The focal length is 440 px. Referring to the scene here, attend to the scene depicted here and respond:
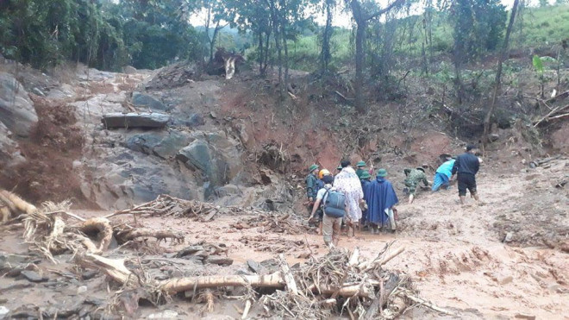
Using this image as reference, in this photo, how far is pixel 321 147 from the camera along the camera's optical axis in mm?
15781

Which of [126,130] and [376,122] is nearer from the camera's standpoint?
[126,130]

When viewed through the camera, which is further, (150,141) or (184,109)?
(184,109)

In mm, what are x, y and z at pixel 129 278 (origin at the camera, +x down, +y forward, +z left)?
(1192, 4430, 1562)

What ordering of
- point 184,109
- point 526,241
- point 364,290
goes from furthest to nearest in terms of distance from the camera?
1. point 184,109
2. point 526,241
3. point 364,290

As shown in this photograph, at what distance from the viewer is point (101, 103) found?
45.5 ft

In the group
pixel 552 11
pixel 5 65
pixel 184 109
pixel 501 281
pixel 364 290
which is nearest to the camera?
pixel 364 290

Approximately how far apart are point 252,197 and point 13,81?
710cm

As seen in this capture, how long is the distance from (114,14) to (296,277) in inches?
856

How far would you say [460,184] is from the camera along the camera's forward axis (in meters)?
9.44

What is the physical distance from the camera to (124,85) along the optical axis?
16.9m

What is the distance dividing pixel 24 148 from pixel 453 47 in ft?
55.3

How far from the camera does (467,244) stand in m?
7.65

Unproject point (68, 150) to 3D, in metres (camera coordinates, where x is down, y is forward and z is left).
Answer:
(-0.25, 11.38, 5.60)

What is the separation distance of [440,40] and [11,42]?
1864 cm

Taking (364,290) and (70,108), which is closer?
(364,290)

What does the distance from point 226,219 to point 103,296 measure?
5.81 m

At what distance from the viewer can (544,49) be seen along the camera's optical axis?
19547 millimetres

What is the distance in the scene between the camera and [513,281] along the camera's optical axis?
6.43 metres

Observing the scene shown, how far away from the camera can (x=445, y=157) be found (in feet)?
44.5

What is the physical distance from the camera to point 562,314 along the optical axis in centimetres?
535

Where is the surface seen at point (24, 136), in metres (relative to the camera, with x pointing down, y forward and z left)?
(-0.57, 10.73, 6.36)

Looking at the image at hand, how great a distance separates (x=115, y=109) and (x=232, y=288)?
1085 centimetres
